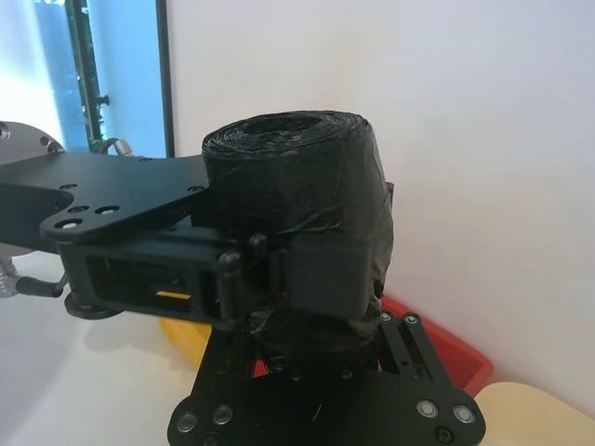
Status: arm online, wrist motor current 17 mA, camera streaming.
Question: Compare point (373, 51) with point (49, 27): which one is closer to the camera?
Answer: Point (373, 51)

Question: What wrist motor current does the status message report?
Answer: The wrist motor current is reported as 17 mA.

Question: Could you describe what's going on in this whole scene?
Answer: A roll of thin black plastic, which looks like garbage bags, stands upright among black robotic gripper parts, with another mechanical arm reaching in from the left. Behind it are a plain pale wall, something red and something yellow on a light surface, and a bluish bright area at the upper left.

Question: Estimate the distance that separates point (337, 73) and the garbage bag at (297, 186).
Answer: 0.406m

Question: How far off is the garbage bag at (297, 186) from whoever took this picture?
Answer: 0.092m

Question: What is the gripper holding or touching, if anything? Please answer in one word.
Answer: Roll

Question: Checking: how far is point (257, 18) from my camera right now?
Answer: 0.538m

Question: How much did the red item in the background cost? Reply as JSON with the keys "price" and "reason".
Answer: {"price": null, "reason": "The photo can't show what the red item cost."}

